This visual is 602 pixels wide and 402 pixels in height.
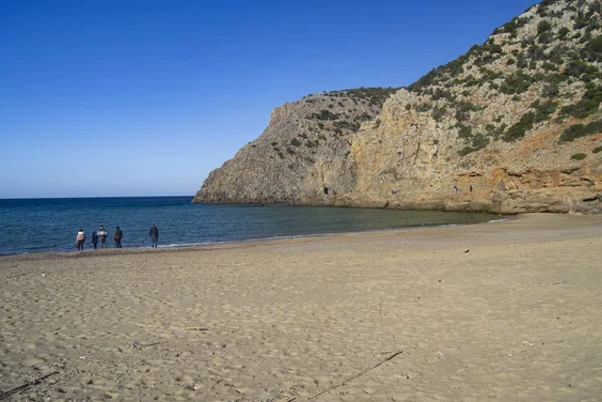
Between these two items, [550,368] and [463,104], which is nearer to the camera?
[550,368]

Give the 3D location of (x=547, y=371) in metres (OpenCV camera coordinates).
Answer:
(3.17, 2.19, 5.40)

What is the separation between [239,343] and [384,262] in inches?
345

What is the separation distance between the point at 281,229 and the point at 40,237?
1830cm

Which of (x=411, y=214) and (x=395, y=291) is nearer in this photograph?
(x=395, y=291)

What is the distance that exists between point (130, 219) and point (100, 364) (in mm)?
51499

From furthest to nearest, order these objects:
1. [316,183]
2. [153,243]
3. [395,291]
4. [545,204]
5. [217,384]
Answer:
[316,183]
[545,204]
[153,243]
[395,291]
[217,384]

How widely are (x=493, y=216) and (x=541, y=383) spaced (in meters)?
38.4

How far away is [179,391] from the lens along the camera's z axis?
5.04m

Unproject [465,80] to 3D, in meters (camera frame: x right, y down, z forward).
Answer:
(23.06, -16.78, 58.67)

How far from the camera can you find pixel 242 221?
142 feet

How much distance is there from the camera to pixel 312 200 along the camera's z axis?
74.9m

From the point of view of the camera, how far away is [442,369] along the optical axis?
5610mm

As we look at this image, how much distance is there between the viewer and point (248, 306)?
923 cm

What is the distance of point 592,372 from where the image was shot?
5.24 metres

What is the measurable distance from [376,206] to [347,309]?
52589 mm

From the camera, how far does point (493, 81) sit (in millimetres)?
53902

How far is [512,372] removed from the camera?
17.8ft

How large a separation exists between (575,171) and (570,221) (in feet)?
28.2

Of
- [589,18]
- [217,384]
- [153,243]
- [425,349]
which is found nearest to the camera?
[217,384]

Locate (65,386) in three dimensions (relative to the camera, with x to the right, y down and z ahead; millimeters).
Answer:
(-2940, 2314, 5169)

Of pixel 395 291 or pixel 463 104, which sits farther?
pixel 463 104

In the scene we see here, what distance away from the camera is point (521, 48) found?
5739cm
